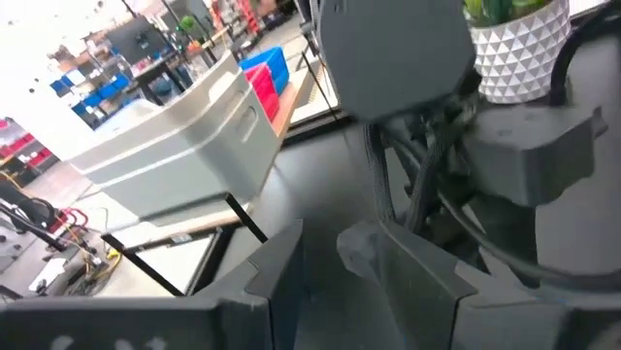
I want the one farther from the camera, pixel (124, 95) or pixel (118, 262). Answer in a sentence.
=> It would be pixel (124, 95).
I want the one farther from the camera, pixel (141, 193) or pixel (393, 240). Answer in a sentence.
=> It would be pixel (141, 193).
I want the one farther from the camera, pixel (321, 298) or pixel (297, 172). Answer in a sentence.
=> It would be pixel (297, 172).
